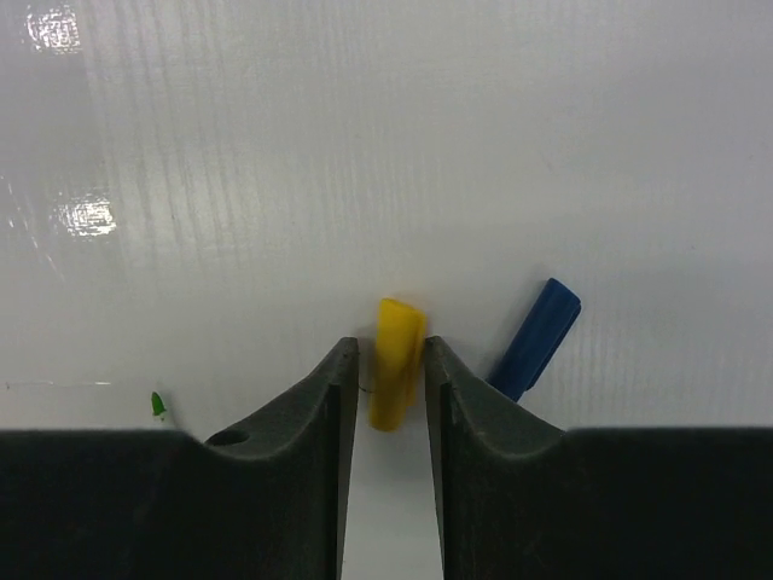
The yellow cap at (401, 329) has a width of 14 mm.
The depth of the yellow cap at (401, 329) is 142 mm.
